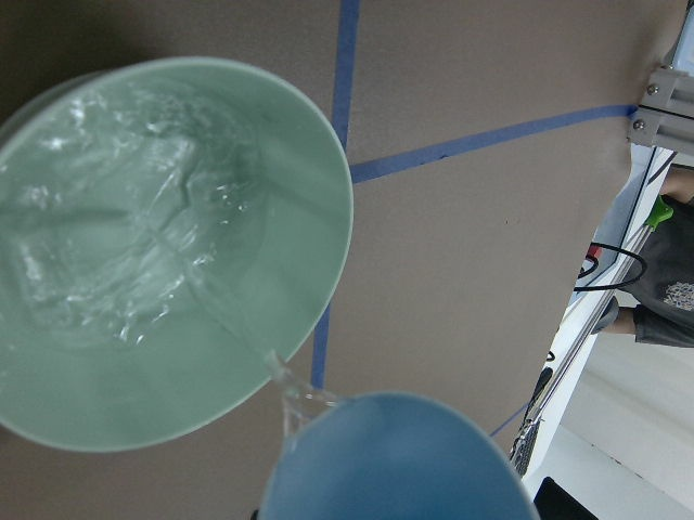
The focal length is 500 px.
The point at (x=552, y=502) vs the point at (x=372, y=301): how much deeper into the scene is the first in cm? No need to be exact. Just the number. 57
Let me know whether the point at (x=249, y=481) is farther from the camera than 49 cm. No
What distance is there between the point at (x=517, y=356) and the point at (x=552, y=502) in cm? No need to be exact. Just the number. 49
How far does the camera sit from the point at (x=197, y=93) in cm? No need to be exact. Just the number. 16
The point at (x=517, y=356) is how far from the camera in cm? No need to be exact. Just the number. 55
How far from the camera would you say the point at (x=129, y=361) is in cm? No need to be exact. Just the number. 18
